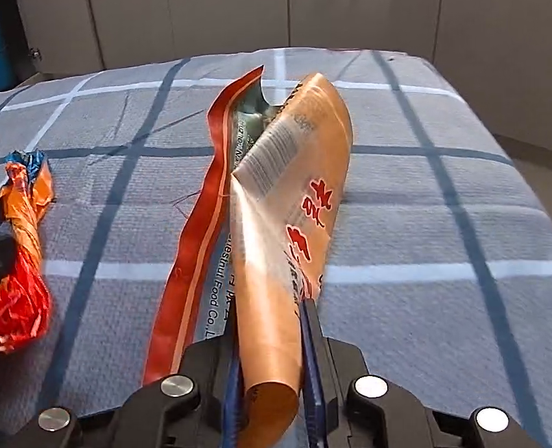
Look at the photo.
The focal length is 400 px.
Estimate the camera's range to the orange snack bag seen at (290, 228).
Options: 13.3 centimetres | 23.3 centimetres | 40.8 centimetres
13.3 centimetres

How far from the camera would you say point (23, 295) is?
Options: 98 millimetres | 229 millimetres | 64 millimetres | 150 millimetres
150 millimetres

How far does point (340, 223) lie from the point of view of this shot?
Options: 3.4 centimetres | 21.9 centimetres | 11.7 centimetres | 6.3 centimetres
21.9 centimetres

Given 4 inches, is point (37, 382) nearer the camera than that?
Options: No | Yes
No

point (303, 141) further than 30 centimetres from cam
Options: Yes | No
No

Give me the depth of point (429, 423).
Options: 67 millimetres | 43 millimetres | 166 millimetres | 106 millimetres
67 millimetres

